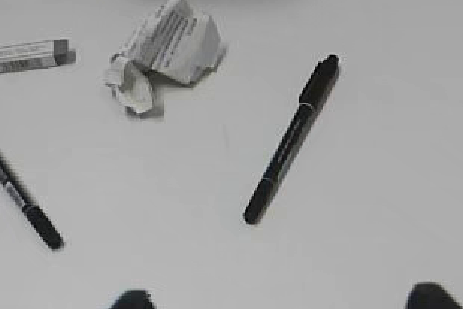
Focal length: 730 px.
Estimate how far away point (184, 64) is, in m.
0.47
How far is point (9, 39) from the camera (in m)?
0.51
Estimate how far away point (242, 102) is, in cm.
46.6
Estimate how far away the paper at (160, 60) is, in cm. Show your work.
True span ≈ 7.9 cm
Edges: (118, 98), (209, 17)
Span in the image = √((209 − 118)² + (98 − 17)²) = 122 px
Distance from the camera = focal length × true span / span in the image = 730 × 7.9 / 122 = 47.3 cm
